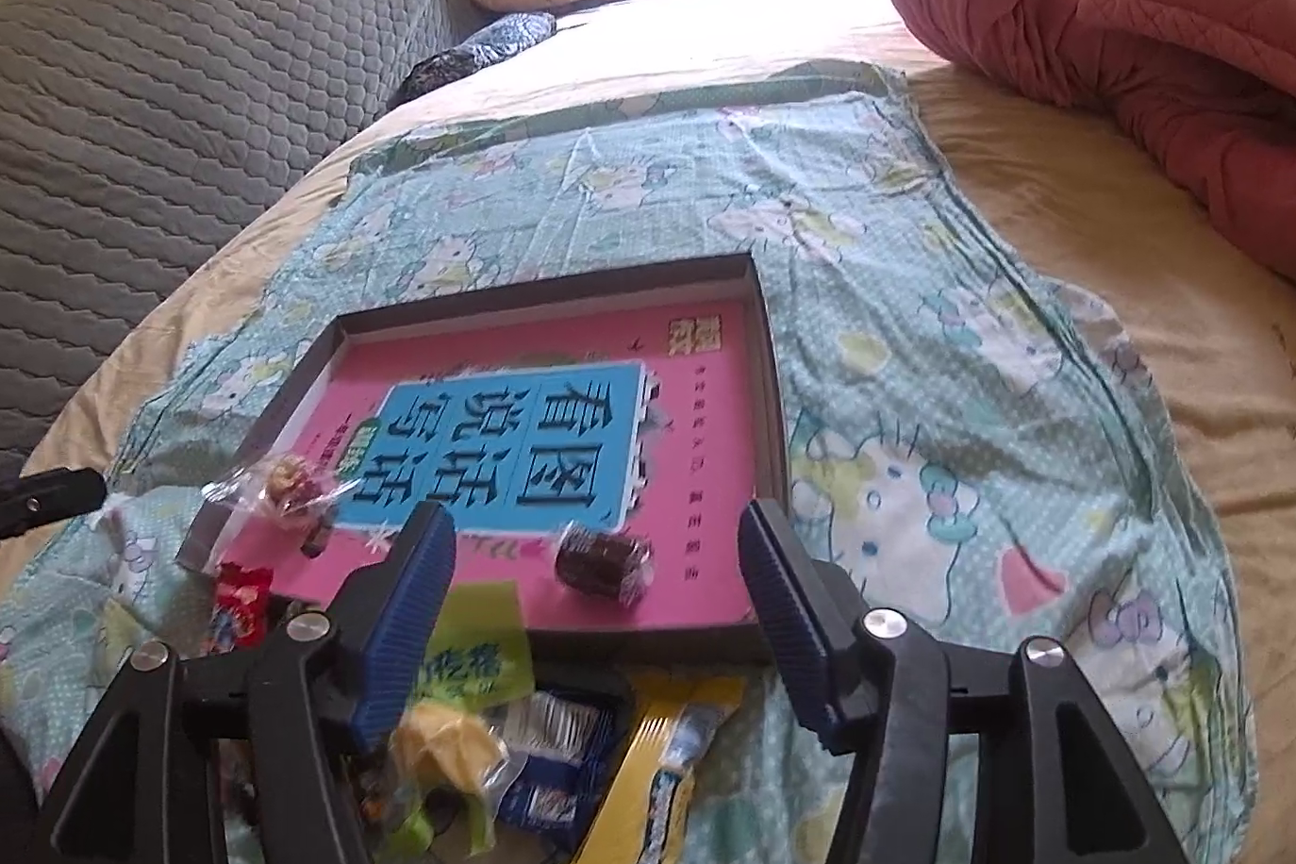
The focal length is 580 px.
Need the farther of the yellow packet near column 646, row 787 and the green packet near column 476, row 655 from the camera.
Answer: The green packet
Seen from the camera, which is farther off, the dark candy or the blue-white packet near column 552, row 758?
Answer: The dark candy
